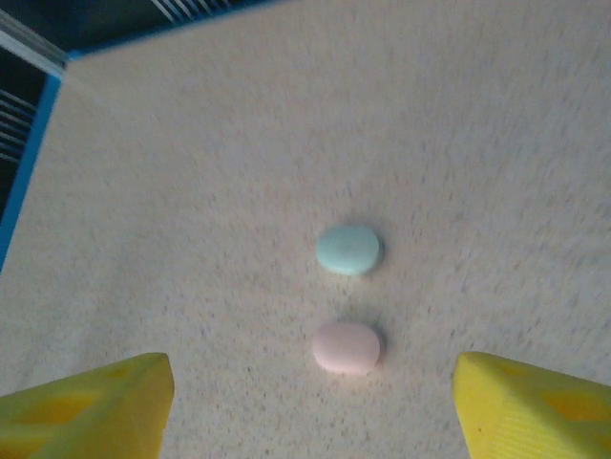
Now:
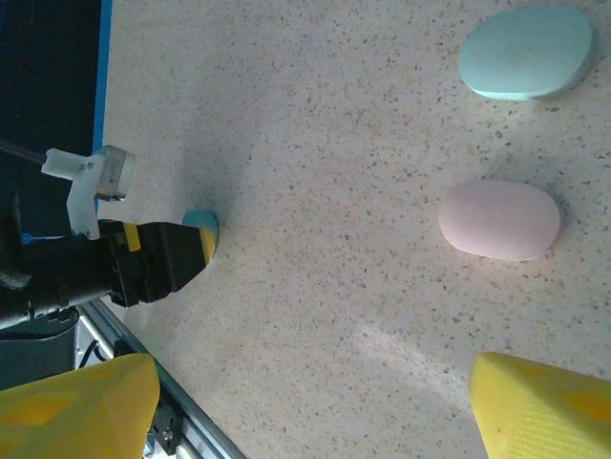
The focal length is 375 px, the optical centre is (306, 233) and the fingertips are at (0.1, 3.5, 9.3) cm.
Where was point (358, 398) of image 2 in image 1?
out of view
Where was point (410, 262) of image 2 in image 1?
[297, 384]
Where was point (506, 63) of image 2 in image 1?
[341, 252]
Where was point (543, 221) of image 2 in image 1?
[372, 345]
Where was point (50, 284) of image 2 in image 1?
out of view
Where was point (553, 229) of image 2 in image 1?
[377, 350]
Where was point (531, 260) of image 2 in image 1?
[371, 373]
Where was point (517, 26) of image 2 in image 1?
[345, 233]
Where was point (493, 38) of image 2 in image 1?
[333, 238]
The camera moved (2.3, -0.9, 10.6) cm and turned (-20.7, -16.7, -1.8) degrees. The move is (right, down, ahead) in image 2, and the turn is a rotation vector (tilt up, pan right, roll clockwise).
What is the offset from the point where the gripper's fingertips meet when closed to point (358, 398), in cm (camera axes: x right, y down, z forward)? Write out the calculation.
In image 1: out of view, so can't triangulate
Depth ≈ 28.4 cm
Right of the camera = (x − centre x) × depth / focal length = (358 − 306) × 28.4 / 375 = 3.9 cm
Down from the camera = (y − centre y) × depth / focal length = (398 − 233) × 28.4 / 375 = 12.5 cm
Offset = (right, down, depth) − fingertips = (3.9, 12.5, 28.4) − (0.1, 3.5, 9.3) = (3.8, 9.0, 19.1) cm
Would closing now pinch that exact spot? no
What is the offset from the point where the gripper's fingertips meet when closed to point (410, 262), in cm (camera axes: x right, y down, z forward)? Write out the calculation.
In image 1: (297, 384)
Lens distortion: small
Without the rotation = (297, 384) rotated by (20.7, 16.7, 1.8) degrees = (404, 244)
Disparity in y = 244 − 262 = -18 px
Pixels from centre = 244 − 233 = 11 px
Depth = (focal length × move down − pixels from centre × move ahead) / disparity = (375 × (-0.9) − 11 × 10.6) / (-18) = (-337.5 − 116.6) / (-18) = -454.1 / (-18) = 25.2 cm
Right of the camera = (x − centre x) × depth / focal length = (410 − 306) × 25.2 / 375 = 7.0 cm
Down from the camera = (y − centre y) × depth / focal length = (262 − 233) × 25.2 / 375 = 1.9 cm
Offset = (right, down, depth) − fingertips = (7.0, 1.9, 25.2) − (0.1, 3.5, 9.3) = (6.9, -1.6, 15.9) cm
Would closing now pinch that exact spot? no
